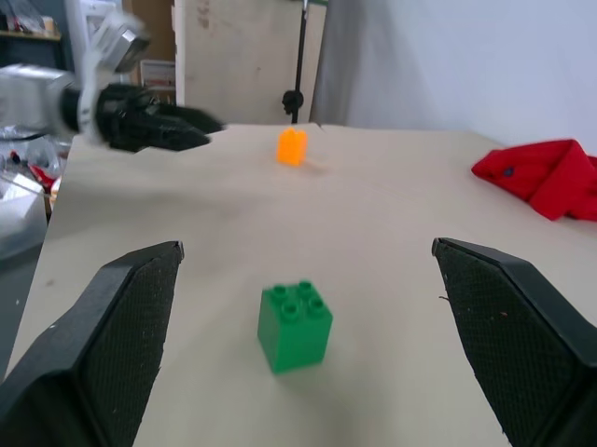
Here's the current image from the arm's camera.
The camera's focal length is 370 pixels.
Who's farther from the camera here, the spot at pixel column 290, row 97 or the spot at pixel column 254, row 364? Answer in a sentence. The spot at pixel column 290, row 97 is further away.
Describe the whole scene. Two dark gripper fingers reach over a pale tabletop, with a green studded block between them. Farther back are a small orange object and a crumpled red cloth. Another robot arm with a black gripper is at the upper left, with some clutter behind it.
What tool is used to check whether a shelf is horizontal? A spirit level
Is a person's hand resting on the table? No, there is no hand on the table.
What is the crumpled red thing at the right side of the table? It is a piece of red cloth.
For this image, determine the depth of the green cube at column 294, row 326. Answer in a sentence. The depth is 19.3 cm.
